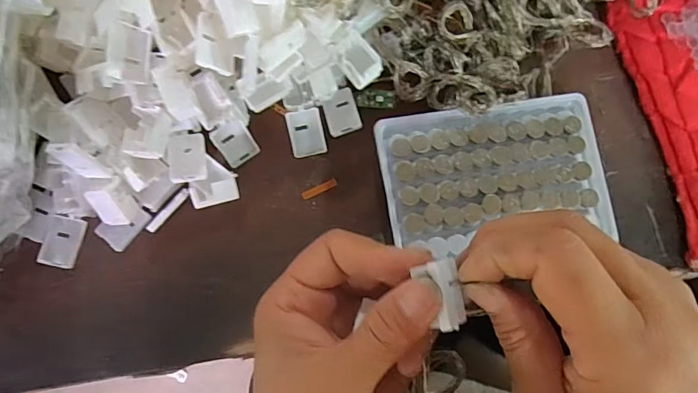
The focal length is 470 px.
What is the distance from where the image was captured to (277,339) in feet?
0.65

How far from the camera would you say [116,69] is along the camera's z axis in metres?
0.23

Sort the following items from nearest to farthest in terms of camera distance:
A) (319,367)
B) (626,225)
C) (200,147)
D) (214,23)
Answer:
(319,367), (214,23), (200,147), (626,225)

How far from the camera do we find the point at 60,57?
25.1 centimetres

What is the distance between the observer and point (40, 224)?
10.22 inches

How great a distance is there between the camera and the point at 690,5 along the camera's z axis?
1.010ft

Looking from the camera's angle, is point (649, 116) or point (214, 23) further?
point (649, 116)

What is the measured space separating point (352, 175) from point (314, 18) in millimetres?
94

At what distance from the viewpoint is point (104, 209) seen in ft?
0.82

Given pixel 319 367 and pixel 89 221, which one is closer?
pixel 319 367

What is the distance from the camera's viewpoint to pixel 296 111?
27.9cm

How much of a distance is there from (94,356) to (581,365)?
24.6 cm

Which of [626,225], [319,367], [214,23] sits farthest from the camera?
[626,225]

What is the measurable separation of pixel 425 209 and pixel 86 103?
0.634 ft

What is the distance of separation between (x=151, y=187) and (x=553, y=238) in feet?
0.69

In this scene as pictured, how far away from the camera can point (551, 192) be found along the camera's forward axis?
0.28 meters

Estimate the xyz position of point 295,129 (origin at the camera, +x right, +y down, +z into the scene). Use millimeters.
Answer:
(-32, -40, 280)

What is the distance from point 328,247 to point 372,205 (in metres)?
0.08

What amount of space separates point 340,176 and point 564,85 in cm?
15.5

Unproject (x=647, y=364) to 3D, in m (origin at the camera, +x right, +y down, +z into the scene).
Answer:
(0.090, 0.051, 0.142)

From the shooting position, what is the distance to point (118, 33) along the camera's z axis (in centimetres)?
22.5

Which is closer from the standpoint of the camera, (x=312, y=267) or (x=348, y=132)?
(x=312, y=267)

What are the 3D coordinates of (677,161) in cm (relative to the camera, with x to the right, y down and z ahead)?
(20.4, -2.2, 29.4)
